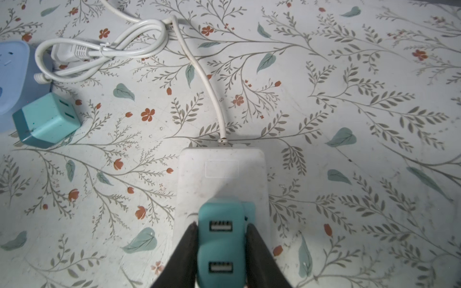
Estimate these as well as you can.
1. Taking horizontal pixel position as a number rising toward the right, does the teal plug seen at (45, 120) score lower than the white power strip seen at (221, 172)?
yes
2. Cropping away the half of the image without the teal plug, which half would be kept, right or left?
left
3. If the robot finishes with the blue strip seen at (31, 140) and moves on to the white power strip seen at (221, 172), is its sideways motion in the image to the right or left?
right
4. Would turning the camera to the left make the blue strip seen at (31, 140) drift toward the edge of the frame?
no
